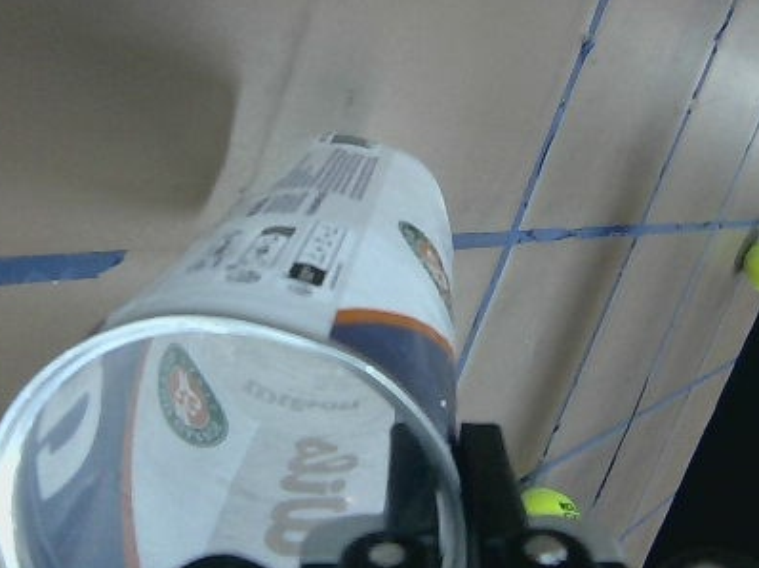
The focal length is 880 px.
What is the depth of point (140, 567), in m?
0.17
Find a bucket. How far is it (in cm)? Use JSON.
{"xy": [229, 418], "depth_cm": 20.8}
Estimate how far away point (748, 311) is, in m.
1.28
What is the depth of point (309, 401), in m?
0.21
